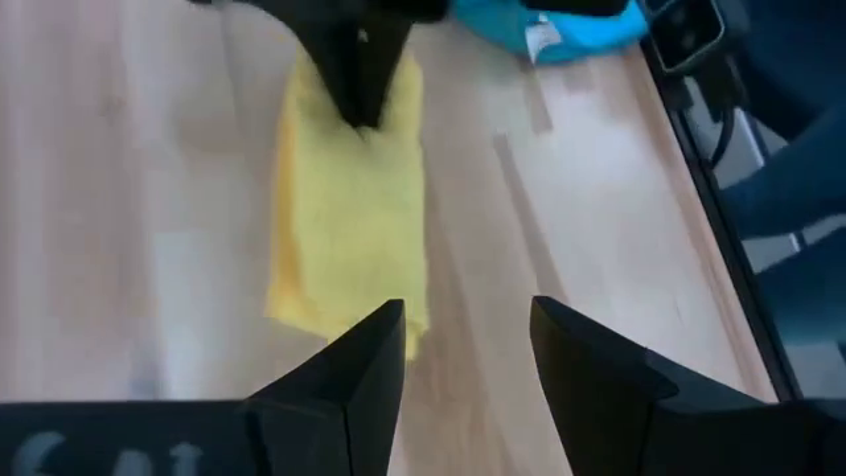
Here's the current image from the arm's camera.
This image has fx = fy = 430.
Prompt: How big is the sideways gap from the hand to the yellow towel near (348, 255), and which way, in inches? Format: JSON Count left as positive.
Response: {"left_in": 2}

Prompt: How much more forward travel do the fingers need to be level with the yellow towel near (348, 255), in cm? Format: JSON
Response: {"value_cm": 8}

